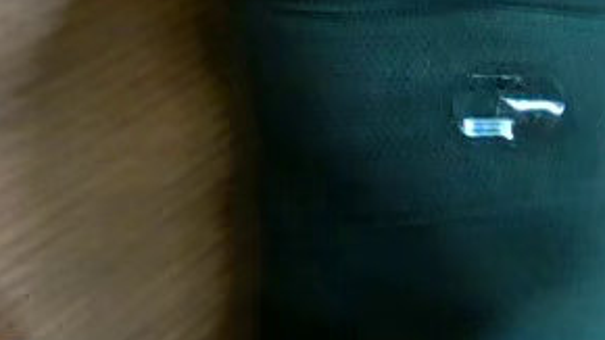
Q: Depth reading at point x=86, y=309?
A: about 108 mm
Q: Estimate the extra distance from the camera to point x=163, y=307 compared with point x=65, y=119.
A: about 22 mm
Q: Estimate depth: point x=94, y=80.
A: about 99 mm
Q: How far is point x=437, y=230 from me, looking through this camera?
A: about 112 mm
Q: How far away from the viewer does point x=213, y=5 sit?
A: about 110 mm
